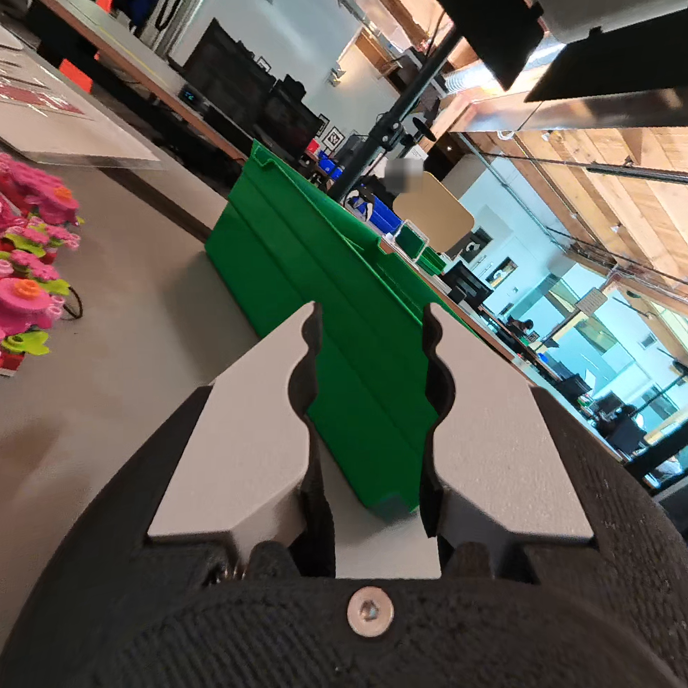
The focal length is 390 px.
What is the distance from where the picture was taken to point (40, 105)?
34.7 cm

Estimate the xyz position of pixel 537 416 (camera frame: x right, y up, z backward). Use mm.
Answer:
(43, -16, -82)

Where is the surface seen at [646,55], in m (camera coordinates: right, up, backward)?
(0.265, 0.251, -0.318)

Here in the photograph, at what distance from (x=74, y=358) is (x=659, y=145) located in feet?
18.911

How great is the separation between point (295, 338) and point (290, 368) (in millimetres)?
14

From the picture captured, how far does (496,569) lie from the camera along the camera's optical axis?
0.214 ft

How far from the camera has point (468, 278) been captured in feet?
9.859

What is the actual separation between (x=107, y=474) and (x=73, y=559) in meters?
0.100

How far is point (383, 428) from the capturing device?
0.720 feet

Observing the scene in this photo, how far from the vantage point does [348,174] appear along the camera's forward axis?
0.530 m

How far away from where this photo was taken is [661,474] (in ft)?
13.361

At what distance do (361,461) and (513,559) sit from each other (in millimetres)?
173

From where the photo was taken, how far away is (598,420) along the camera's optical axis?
458.8 cm

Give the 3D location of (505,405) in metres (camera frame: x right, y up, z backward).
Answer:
(0.037, -0.014, -0.086)

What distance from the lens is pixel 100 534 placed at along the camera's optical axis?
0.067 meters

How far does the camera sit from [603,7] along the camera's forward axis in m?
0.373
